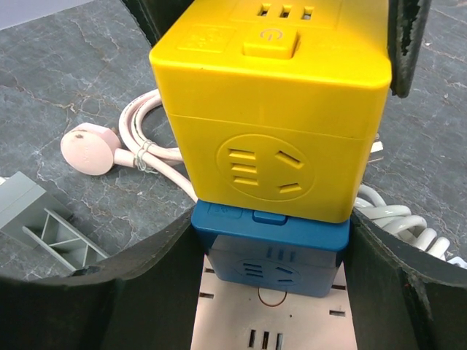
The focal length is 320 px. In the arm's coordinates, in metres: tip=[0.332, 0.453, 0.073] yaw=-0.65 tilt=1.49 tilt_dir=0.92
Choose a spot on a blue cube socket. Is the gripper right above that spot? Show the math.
Blue cube socket: pixel (276, 249)
Going straight down, the gripper lands at: (273, 211)
Offset right in the picture: about 0.001 m
Offset up in the picture: about -0.027 m
Picture right, in the arm's axes = (cos(yaw), sin(yaw)) = (cos(-0.65), sin(-0.65)) = (0.796, -0.605)
Picture up, in the arm's axes = (-sin(yaw), cos(yaw)) = (0.605, 0.796)
Move = offset right * picture right + offset up * picture up = 0.001 * (0.796, -0.605) + (-0.027) * (0.605, 0.796) = (-0.016, -0.022) m
Goal = tip + move = (0.332, 0.453) + (-0.016, -0.022) = (0.316, 0.431) m
Distance to move = sqrt((-0.016)^2 + (-0.022)^2) = 0.027 m
Lined up (within 0.02 m)? 0.027 >= 0.02, so no
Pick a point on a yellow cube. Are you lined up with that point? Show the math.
Yellow cube: pixel (276, 124)
Going straight down, the gripper lands at: (273, 211)
Offset right in the picture: about -0.001 m
Offset up in the picture: about -0.016 m (as if seen from straight overhead; perspective puts the point's pixel above the landing spot)
Picture right, in the arm's axes = (cos(yaw), sin(yaw)) = (cos(-0.65), sin(-0.65)) = (0.796, -0.605)
Picture up, in the arm's axes = (-sin(yaw), cos(yaw)) = (0.605, 0.796)
Move = offset right * picture right + offset up * picture up = -0.001 * (0.796, -0.605) + (-0.016) * (0.605, 0.796) = (-0.010, -0.012) m
Goal = tip + move = (0.332, 0.453) + (-0.010, -0.012) = (0.322, 0.441) m
Distance to move = sqrt((-0.010)^2 + (-0.012)^2) = 0.016 m
Lined up (within 0.02 m)? 0.016 < 0.02, so yes
